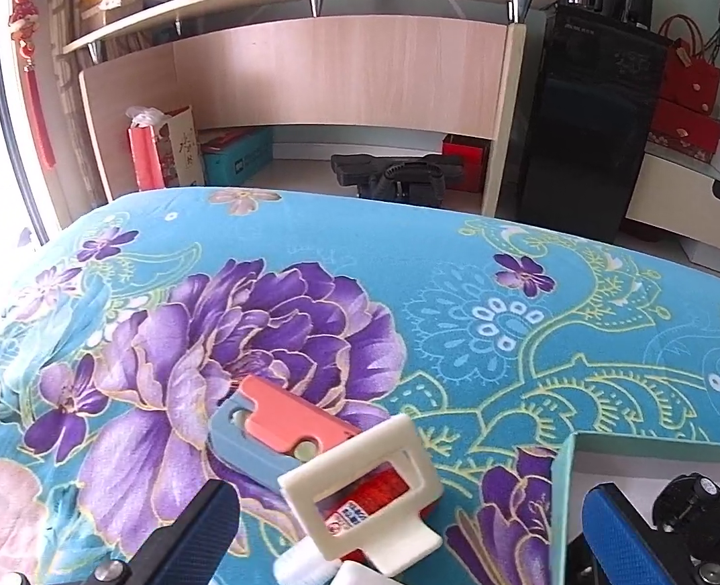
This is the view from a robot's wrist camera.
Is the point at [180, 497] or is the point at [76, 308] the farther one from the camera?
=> The point at [76, 308]
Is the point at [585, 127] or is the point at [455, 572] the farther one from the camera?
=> The point at [585, 127]
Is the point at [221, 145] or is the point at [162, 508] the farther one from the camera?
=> The point at [221, 145]
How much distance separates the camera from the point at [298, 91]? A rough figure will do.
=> 1331 millimeters
